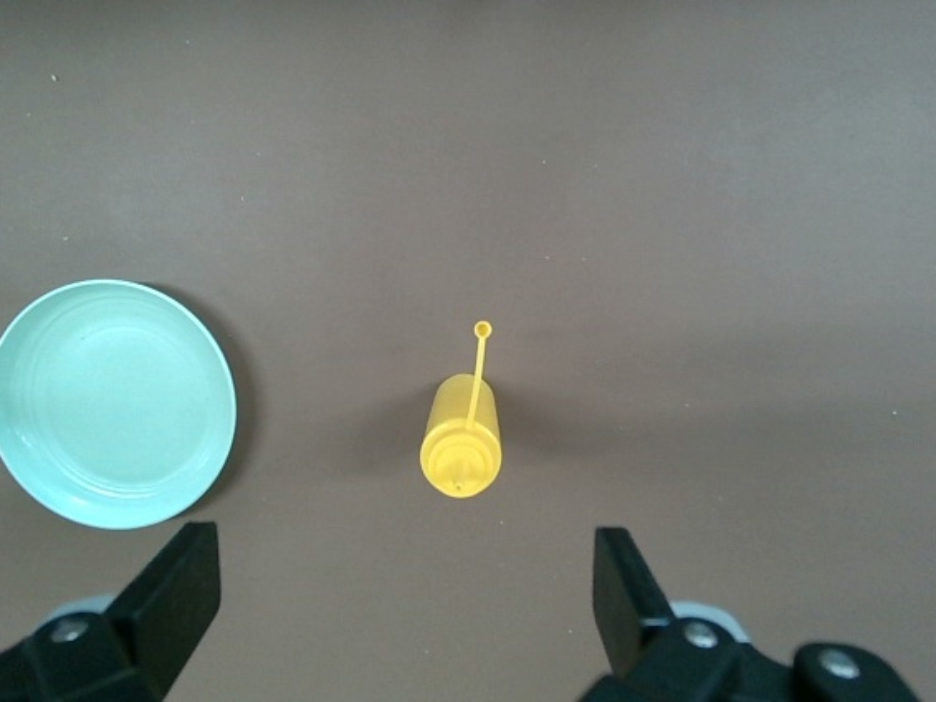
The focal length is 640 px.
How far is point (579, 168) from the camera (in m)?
0.494
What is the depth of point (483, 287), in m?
0.505
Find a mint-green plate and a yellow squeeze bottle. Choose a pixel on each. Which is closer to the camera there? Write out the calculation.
Mint-green plate: at (109, 386), depth ≈ 51.5 cm
Yellow squeeze bottle: at (462, 437), depth ≈ 36.5 cm
Comparison: 36.5 < 51.5
Answer: yellow squeeze bottle
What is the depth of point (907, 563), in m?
0.516
